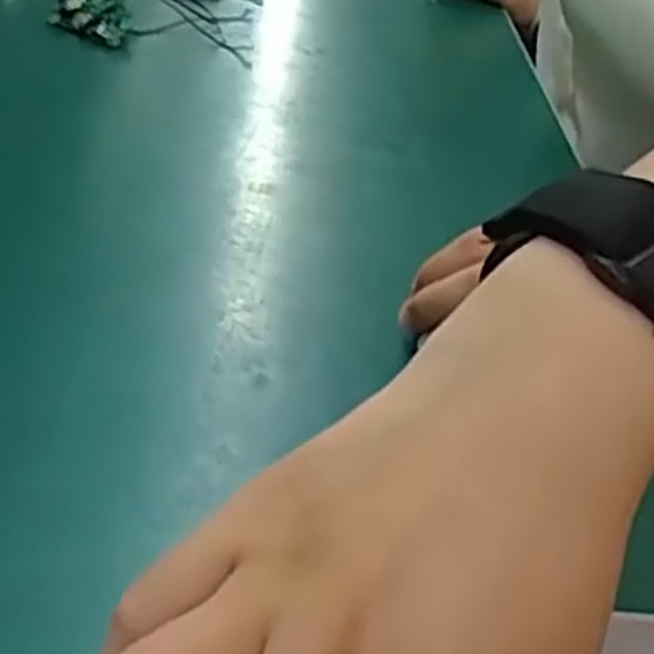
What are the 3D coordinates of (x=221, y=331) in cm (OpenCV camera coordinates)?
(-4.5, 0.2, 41.6)

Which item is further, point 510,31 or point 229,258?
point 510,31

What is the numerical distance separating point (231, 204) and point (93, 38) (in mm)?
239

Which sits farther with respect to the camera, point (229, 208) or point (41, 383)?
point (229, 208)

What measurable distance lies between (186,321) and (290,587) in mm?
246

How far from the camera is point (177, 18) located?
2.293ft

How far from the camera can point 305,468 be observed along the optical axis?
210 mm

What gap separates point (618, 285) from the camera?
204 mm

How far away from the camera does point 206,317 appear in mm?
427

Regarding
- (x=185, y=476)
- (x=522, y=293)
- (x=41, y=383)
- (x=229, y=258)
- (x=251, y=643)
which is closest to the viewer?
(x=251, y=643)

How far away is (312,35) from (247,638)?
605 millimetres

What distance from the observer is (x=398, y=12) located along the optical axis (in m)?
0.807

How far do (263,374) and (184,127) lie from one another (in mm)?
260

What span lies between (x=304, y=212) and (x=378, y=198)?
4.9 cm

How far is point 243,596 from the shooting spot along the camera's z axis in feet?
0.625

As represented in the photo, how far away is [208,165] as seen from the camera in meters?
0.553

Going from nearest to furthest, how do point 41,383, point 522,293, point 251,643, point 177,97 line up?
1. point 251,643
2. point 522,293
3. point 41,383
4. point 177,97

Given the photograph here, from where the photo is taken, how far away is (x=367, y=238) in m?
0.490

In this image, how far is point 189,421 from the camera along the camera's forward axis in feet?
1.215

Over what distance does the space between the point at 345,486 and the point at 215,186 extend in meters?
0.348

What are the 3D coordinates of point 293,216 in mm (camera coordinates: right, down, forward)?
(-17, -57, 498)

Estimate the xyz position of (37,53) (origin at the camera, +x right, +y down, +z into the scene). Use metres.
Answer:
(-0.195, -0.184, 0.644)

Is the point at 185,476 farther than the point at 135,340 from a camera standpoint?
No
